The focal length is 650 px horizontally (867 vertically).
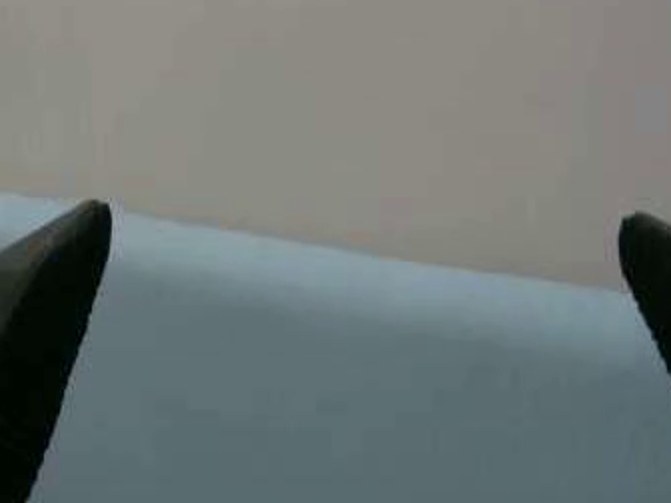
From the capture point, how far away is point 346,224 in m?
0.856

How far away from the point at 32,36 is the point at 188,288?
412 mm

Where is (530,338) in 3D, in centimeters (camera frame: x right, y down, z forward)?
(20.3, 6.8, 68.6)

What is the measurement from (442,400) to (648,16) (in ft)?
1.288

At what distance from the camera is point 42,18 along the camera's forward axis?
36.47 inches

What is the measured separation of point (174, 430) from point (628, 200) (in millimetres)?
589

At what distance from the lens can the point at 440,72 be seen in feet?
2.597

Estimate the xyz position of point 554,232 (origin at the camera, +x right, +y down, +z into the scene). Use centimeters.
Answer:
(26.4, -1.8, 79.6)

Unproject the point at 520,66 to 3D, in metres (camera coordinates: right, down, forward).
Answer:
(0.217, -0.164, 0.770)

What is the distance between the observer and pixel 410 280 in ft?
2.431

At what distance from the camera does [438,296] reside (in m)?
0.727

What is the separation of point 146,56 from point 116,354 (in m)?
0.310

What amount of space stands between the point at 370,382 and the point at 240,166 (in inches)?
11.62

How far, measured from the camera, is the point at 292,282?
2.504 ft

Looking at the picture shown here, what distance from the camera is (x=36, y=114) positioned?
0.958 metres

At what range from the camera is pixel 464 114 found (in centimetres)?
79.5

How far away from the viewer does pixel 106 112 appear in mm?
921

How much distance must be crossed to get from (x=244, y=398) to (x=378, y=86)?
13.11 inches
